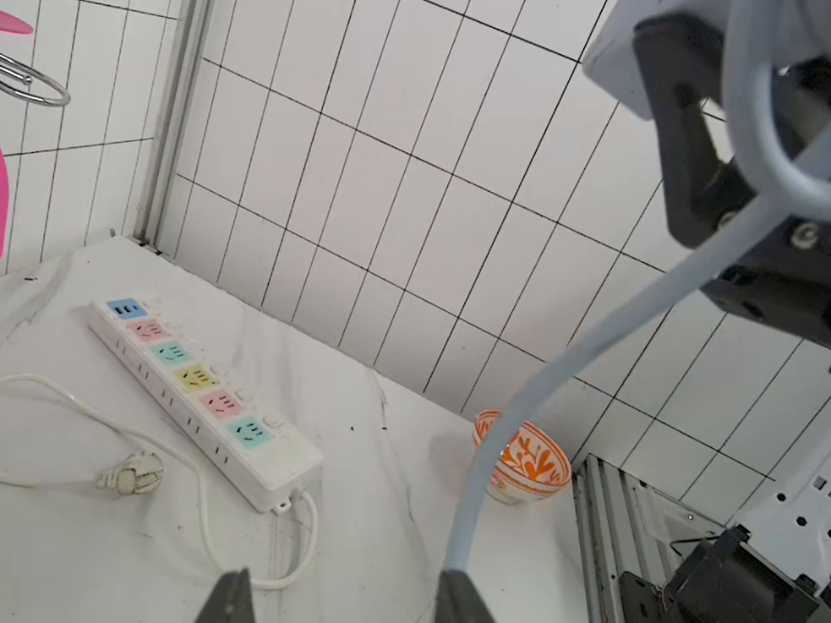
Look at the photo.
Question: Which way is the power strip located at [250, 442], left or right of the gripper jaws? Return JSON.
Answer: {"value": "left"}

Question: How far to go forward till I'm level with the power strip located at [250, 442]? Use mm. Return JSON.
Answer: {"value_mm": 333}

